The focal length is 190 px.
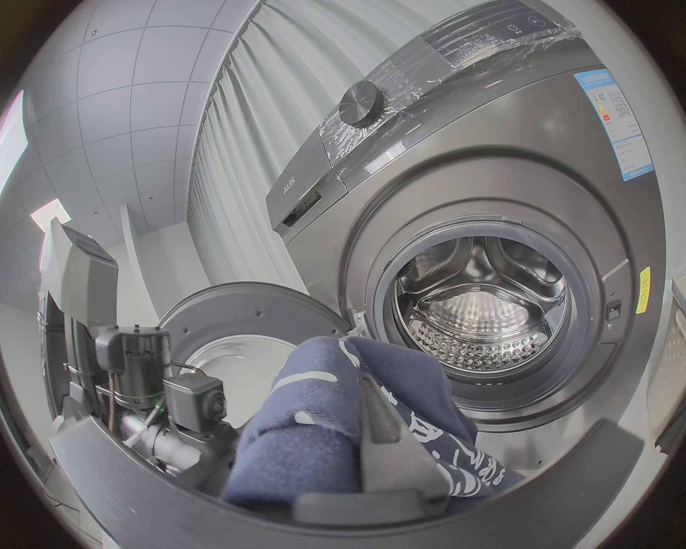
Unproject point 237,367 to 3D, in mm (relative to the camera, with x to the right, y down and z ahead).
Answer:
(-174, 153, 258)

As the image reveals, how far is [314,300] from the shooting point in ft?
1.054

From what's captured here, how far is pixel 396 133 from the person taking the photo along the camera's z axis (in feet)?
0.560

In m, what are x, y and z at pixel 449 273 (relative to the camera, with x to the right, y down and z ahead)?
(0.292, -0.002, 0.474)

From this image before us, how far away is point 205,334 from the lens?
24.4 cm

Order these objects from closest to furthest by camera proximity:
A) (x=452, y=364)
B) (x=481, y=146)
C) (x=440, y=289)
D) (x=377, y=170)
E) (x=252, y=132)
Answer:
(x=481, y=146)
(x=377, y=170)
(x=452, y=364)
(x=440, y=289)
(x=252, y=132)

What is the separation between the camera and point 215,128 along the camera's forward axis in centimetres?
135.6

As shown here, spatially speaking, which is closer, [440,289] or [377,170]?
[377,170]

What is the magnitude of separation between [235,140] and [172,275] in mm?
3129

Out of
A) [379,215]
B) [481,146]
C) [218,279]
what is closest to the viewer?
[481,146]

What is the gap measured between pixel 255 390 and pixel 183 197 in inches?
155.46

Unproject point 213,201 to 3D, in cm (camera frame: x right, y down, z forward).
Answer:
(-157.5, -87.2, 187.1)

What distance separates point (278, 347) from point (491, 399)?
0.370m

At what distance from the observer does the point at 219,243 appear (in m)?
2.136

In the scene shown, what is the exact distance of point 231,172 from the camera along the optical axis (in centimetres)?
137.0

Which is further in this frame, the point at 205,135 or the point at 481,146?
the point at 205,135

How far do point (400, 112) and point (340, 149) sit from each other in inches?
3.51

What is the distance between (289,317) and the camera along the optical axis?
0.287m

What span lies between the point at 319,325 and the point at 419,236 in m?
0.205

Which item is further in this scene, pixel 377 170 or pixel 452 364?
pixel 452 364

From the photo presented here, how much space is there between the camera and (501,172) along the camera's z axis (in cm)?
13.3

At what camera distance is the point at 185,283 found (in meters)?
2.957

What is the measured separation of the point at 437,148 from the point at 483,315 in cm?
47.7
